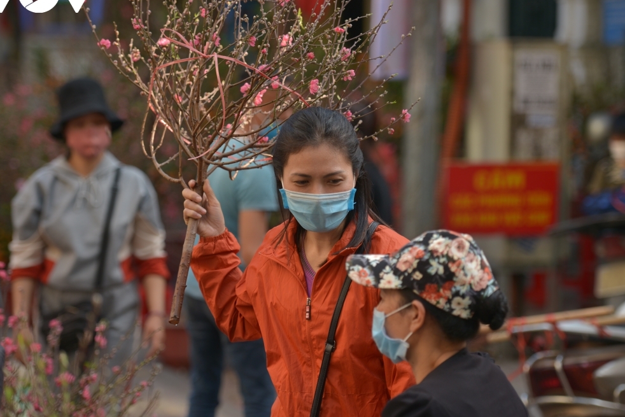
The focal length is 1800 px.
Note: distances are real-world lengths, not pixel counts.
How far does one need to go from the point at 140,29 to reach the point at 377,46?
813 cm

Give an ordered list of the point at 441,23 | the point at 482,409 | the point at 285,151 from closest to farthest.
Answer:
1. the point at 482,409
2. the point at 285,151
3. the point at 441,23

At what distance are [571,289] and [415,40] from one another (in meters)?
4.67

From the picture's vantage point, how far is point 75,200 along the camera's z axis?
8.10 metres

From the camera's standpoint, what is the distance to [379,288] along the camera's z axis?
4.25 meters

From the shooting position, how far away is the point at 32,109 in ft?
58.8

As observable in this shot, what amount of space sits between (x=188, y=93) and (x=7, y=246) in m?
10.4

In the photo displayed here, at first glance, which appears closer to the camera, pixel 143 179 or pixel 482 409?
pixel 482 409

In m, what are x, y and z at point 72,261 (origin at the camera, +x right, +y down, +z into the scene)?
(-1.06, 0.23, 7.97)

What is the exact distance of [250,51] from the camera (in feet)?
29.2

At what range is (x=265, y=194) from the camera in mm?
7483

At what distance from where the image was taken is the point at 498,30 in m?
25.1

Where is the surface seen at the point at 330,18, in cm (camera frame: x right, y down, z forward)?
(5, -52, 494)

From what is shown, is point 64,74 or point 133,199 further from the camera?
point 64,74

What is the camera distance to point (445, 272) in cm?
385

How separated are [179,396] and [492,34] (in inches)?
520

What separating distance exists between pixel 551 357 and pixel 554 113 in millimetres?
5974

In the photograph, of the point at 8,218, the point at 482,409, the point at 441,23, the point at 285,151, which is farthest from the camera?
the point at 8,218

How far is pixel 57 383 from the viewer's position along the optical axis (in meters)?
5.32

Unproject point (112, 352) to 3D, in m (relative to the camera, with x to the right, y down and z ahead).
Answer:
(-0.57, 0.41, 5.17)

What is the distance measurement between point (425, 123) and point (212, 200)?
7.72 metres

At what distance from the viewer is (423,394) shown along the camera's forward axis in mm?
3729

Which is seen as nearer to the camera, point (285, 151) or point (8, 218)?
point (285, 151)
